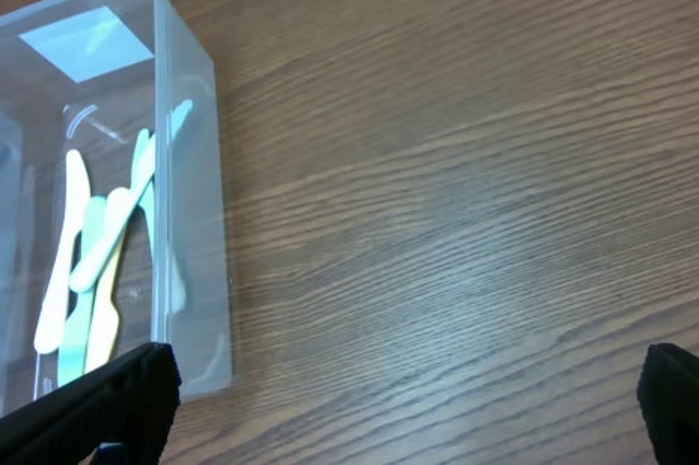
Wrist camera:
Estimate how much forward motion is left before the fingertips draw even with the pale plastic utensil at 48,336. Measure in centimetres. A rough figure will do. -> 22 centimetres
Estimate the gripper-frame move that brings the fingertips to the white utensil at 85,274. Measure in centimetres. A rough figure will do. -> left 25 centimetres, then down 15 centimetres, then forward 25 centimetres
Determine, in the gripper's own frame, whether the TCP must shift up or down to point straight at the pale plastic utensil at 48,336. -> down
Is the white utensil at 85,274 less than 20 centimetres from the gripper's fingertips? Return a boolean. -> false
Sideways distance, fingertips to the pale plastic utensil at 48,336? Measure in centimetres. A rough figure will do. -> left 27 centimetres
